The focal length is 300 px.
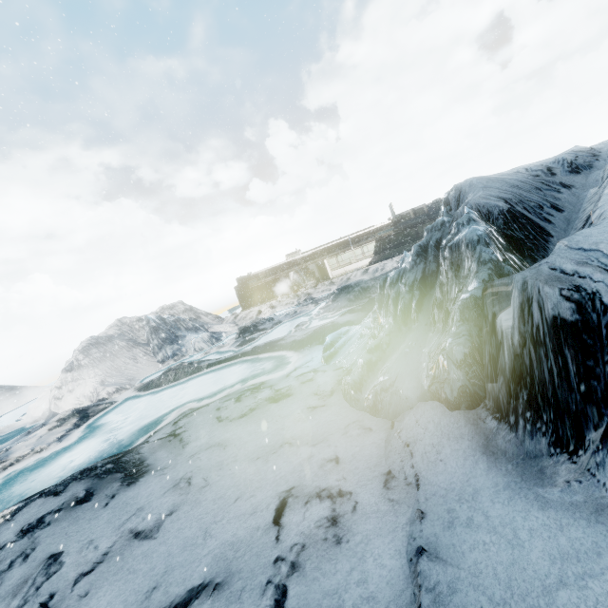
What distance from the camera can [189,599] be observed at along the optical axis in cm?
491

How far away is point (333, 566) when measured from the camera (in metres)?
4.61

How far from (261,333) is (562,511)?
24.0 meters

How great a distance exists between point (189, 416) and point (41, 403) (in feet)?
80.0

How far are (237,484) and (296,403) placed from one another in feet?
11.7

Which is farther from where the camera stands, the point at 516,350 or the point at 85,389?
the point at 85,389

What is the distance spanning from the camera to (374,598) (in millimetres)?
4020

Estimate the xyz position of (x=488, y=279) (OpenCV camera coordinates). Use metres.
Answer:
(3.65, -0.48, 6.01)

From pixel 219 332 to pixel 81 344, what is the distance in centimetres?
1348

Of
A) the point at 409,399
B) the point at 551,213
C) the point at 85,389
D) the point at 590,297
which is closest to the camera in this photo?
the point at 590,297

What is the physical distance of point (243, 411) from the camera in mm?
11523

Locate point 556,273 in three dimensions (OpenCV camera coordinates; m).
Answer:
(3.39, -0.41, 4.09)

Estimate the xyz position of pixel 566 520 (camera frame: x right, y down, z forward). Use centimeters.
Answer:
(305, 251, 353)

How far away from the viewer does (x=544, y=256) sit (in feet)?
23.1

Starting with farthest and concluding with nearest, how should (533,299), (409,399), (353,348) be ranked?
(353,348)
(409,399)
(533,299)

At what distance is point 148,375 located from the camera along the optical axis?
91.5ft

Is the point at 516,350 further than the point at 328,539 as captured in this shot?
No

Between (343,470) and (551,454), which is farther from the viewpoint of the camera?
(343,470)

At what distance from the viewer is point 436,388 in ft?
21.8

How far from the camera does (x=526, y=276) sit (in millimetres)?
4367

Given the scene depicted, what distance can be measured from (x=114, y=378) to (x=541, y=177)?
31279mm

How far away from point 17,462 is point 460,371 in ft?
74.4

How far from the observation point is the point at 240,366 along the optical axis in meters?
20.1
